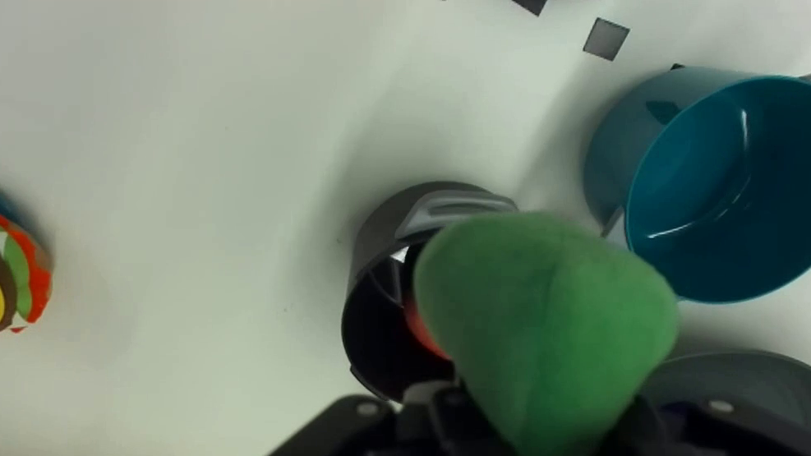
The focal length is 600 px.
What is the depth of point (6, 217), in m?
0.356
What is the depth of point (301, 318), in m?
0.406
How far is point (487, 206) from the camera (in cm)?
28.2
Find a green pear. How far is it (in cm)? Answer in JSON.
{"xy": [546, 320], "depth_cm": 12.0}
